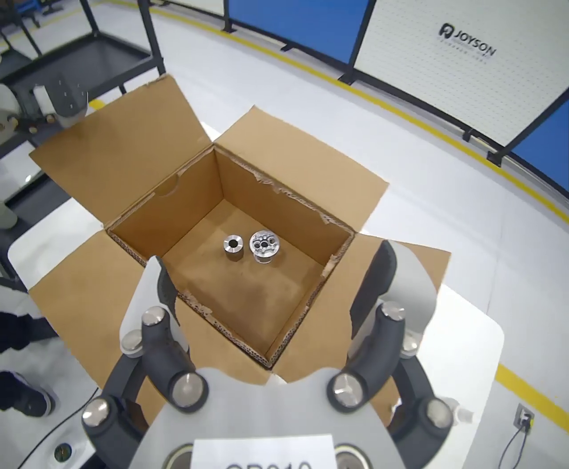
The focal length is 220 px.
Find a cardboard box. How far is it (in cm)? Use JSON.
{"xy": [169, 192], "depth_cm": 36.9}
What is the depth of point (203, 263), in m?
0.441
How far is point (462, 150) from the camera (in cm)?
174.0
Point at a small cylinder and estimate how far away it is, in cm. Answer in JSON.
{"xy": [234, 241], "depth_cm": 42.5}
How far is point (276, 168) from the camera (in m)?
0.365
